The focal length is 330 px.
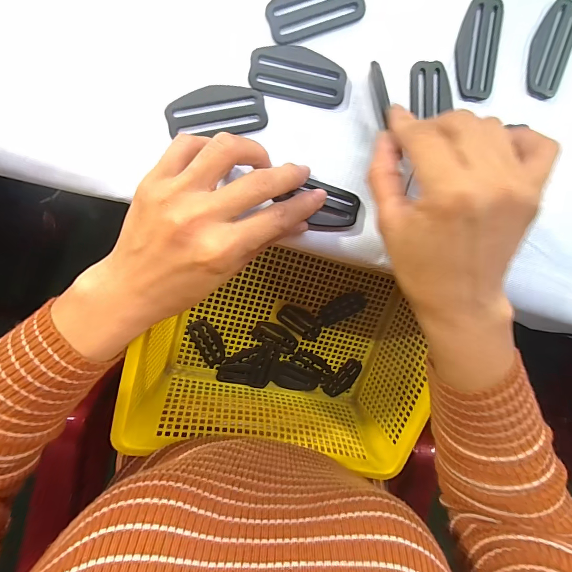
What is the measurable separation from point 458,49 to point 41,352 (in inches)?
12.45

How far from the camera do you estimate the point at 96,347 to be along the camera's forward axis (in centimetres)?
20.0

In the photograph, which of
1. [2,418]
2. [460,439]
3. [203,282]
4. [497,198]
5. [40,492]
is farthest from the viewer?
[40,492]

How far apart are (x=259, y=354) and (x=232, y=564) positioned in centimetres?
25.2

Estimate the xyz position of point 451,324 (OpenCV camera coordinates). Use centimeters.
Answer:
(9.1, 2.1, 18.0)

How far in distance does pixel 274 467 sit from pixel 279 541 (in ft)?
0.250

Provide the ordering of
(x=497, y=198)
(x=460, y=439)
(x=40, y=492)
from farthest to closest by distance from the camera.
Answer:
(x=40, y=492) → (x=460, y=439) → (x=497, y=198)

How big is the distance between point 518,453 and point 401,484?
29.7 cm

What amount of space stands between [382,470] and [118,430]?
0.908 feet

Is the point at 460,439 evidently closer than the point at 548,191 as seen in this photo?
Yes

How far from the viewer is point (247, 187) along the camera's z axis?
17.0cm

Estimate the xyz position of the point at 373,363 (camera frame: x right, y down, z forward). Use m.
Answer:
(0.116, 0.102, 0.438)

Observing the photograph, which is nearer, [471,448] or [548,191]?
[471,448]

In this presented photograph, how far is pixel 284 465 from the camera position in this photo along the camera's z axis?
0.262 metres

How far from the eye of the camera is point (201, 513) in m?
0.185

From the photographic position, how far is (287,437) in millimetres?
366

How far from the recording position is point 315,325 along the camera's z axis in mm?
414

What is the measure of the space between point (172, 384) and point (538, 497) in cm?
34.0

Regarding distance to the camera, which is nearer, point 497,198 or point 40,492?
point 497,198

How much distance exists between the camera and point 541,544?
21.7cm

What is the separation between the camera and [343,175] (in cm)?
21.8

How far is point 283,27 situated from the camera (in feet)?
0.629

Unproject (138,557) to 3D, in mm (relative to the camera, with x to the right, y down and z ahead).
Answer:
(-67, 124, 160)
